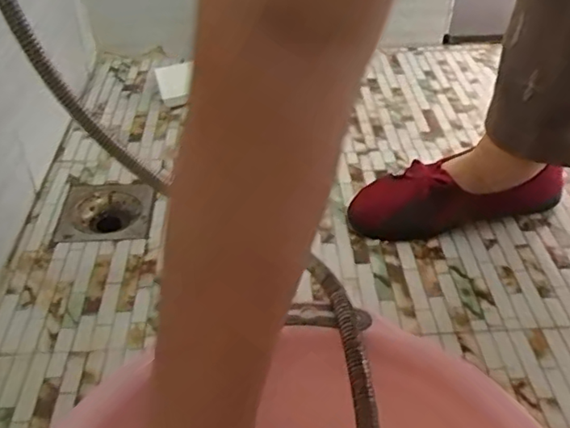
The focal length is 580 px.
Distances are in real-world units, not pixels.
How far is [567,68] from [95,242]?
0.494m

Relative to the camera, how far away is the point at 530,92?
0.533 m

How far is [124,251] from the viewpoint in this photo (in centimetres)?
62.5

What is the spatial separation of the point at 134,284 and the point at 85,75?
1.611 ft

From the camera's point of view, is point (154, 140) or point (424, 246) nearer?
point (424, 246)

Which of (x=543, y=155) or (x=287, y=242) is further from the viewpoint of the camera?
(x=543, y=155)

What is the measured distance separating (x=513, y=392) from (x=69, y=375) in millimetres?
380

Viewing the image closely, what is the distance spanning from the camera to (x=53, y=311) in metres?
0.563

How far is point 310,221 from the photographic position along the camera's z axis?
0.849 ft

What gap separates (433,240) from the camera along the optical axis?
62.0cm

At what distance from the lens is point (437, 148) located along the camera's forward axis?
767 mm

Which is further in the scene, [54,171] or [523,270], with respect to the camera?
[54,171]

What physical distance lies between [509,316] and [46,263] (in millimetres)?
469

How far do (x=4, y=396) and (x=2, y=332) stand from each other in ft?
0.248

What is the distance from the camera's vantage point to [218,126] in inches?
8.92

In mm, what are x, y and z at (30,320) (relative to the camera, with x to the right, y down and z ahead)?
(-244, 102, 557)

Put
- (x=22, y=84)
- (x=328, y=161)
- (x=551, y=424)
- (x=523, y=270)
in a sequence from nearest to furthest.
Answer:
(x=328, y=161)
(x=551, y=424)
(x=523, y=270)
(x=22, y=84)

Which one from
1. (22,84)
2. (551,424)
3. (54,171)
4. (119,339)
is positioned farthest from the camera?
(54,171)

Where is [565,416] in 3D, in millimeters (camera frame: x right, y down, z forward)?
(225, 163, 468)

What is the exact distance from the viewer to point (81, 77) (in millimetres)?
926

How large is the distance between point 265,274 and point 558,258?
456mm

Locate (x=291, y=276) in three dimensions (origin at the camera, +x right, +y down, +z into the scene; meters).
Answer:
(0.003, 0.028, 0.263)

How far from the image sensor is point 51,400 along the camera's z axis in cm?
49.2
